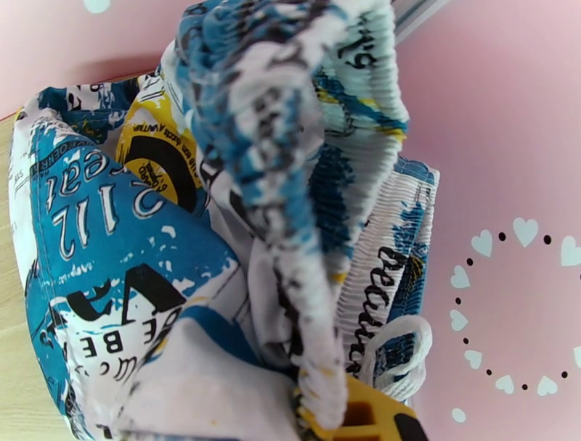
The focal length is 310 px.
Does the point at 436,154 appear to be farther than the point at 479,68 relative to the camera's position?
Yes

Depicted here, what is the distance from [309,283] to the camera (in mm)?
48

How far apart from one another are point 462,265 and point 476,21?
21.6 cm

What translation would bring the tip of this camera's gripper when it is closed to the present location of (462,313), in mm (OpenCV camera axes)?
(153, 33, 165)

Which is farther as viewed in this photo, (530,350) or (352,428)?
(530,350)

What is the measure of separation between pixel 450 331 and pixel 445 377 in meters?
0.066

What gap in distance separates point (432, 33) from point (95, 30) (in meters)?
0.281

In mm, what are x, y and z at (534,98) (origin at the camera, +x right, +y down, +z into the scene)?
(164, -92, 148)

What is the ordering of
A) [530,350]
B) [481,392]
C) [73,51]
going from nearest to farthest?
1. [73,51]
2. [530,350]
3. [481,392]

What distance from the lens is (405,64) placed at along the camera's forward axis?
0.810 feet

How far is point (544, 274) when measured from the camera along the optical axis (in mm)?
172

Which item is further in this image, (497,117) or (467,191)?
(467,191)

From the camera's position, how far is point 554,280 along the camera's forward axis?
0.163 metres

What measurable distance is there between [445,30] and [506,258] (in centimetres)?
19.7

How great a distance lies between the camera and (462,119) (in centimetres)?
21.3

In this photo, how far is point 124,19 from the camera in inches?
6.17

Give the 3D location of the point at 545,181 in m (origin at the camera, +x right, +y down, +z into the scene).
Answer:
(0.174, -0.033, 0.160)

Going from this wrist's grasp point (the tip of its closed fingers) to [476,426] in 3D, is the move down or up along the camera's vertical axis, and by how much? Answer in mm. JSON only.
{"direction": "down", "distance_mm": 177}

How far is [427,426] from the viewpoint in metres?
0.316

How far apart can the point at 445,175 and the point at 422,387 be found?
0.847 feet

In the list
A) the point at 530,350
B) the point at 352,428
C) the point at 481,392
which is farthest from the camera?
the point at 481,392

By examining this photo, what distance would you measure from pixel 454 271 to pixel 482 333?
0.223 ft

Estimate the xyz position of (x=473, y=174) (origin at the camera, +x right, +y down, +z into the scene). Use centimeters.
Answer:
(14.2, -4.4, 21.9)

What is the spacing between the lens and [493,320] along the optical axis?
22.2 cm

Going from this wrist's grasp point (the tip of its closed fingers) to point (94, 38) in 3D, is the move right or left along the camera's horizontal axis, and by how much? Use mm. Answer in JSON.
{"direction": "left", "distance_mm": 167}

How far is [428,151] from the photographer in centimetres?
25.7

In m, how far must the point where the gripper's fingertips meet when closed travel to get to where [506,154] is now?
0.209
